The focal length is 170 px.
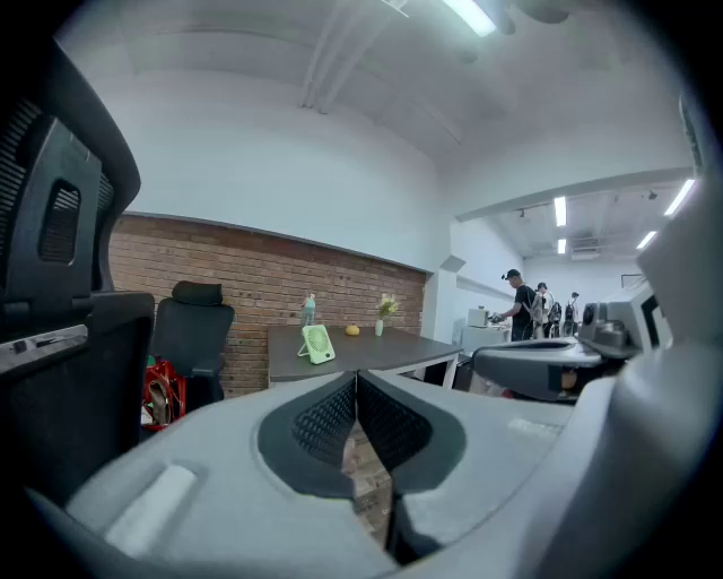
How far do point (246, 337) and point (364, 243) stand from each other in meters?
1.225

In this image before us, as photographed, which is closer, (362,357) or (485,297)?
(362,357)

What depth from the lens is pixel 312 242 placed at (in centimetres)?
130.8

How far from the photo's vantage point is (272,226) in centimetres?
110.2

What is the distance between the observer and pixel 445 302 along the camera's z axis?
2007 mm

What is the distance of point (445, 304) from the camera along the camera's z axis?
6.584 feet

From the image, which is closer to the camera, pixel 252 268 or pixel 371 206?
pixel 252 268

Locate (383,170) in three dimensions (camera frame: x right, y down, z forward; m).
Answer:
(0.255, -1.252, 1.621)

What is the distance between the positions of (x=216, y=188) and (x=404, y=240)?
1.717m

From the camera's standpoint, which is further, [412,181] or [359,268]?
[412,181]

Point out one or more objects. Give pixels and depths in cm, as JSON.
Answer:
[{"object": "fan", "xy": [318, 345], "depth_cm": 69.6}]

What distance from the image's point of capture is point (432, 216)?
6.580ft

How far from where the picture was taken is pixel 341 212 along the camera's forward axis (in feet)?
4.508

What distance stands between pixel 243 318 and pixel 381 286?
1.271 metres

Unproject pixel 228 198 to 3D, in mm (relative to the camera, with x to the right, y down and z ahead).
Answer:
(-907, -612, 935)

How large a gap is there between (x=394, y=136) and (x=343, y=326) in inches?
93.57

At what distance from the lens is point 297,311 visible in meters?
1.321

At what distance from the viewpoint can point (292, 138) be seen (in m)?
1.132
